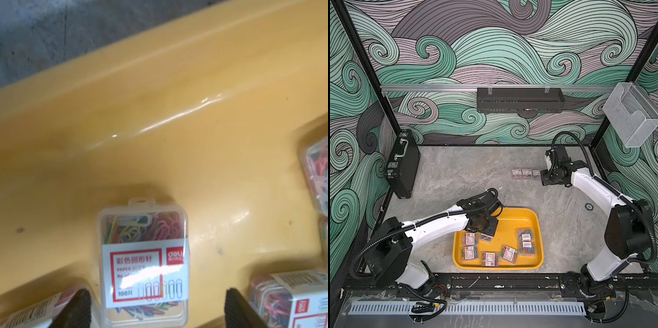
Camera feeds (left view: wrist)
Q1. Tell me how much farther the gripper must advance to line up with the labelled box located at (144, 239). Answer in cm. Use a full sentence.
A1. Counting only the direction the gripper points, the labelled box located at (144, 239) is ahead of the jaw tips by 3.0 cm.

